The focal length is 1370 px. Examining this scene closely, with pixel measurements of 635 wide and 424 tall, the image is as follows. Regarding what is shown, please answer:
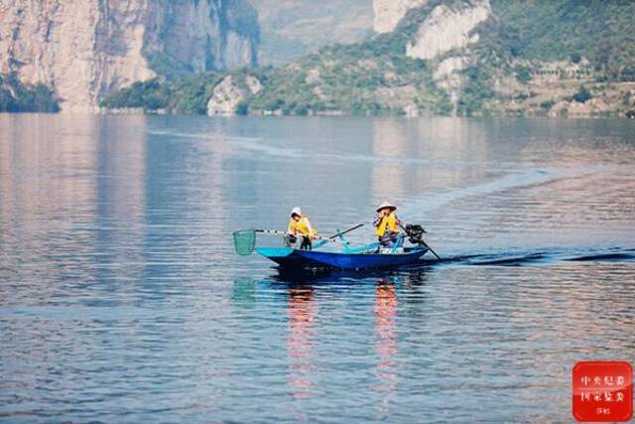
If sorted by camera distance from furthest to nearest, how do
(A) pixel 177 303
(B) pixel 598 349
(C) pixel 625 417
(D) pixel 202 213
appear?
(D) pixel 202 213, (A) pixel 177 303, (B) pixel 598 349, (C) pixel 625 417

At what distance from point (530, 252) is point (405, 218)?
16.9 m

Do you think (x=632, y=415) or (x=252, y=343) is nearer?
(x=632, y=415)

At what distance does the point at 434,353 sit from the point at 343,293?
10038 millimetres

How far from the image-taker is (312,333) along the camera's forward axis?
41.3 m

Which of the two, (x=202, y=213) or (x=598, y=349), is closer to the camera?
(x=598, y=349)

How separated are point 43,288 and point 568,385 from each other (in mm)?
21726

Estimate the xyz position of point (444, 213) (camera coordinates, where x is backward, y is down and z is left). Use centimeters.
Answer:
(-7925, 11, -738)

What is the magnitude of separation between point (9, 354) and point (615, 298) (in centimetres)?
2142

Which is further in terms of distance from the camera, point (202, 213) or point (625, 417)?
point (202, 213)

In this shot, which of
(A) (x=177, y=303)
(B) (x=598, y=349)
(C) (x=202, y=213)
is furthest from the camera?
(C) (x=202, y=213)

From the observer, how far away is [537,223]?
72.6 metres

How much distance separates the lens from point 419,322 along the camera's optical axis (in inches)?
1715

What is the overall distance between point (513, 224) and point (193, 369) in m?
37.9

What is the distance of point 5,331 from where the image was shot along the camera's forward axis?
41.5 metres

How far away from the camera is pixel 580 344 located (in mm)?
40094

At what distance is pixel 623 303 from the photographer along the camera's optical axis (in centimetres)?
4697

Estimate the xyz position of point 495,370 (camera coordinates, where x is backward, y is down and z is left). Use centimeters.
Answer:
(-3678, 426, -478)

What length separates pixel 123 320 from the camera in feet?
142

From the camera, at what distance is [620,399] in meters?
32.2

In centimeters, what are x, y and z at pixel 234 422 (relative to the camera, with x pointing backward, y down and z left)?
(-3203, 492, 194)

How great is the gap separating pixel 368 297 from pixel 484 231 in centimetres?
2183

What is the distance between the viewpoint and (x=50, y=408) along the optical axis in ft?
108
